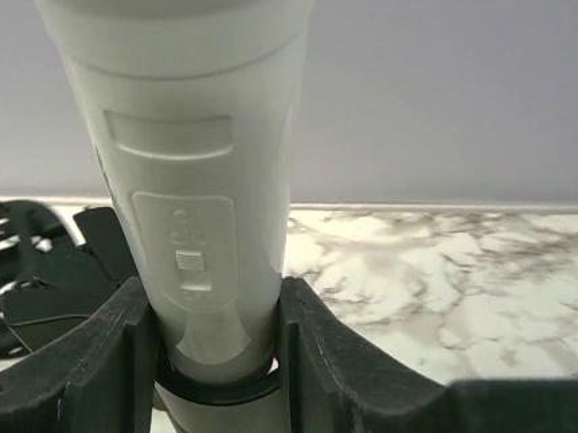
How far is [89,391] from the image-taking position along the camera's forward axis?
0.242 feet

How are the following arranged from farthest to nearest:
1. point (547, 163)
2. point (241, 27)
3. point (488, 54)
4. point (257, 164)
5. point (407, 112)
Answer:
point (547, 163) > point (407, 112) > point (488, 54) > point (257, 164) > point (241, 27)

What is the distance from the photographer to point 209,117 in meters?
0.076

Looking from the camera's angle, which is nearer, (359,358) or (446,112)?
(359,358)

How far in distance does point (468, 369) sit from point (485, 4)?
12.13 inches

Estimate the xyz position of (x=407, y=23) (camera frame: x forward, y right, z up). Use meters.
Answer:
(0.415, 0.091, 0.148)

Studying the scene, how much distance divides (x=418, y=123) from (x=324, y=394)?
1.516 ft

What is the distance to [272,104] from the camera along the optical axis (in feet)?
0.263

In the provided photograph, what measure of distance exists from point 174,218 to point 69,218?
536mm

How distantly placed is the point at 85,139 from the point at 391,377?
505 mm

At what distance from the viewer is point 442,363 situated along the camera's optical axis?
493 millimetres

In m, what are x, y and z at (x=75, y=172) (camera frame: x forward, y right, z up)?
(0.564, -0.235, 0.048)

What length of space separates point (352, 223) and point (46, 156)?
33.7 centimetres

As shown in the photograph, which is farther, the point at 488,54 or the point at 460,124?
the point at 460,124

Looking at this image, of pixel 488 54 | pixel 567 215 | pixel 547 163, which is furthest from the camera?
pixel 567 215

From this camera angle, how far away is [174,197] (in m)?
0.086

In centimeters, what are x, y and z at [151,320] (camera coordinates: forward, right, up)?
(12.1, -3.2, -2.4)

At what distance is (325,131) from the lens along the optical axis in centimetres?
51.1

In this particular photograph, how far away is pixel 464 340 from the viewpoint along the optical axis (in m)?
0.505

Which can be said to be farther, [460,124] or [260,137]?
[460,124]

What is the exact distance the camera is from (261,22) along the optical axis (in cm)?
6.9

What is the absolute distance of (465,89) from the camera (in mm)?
470
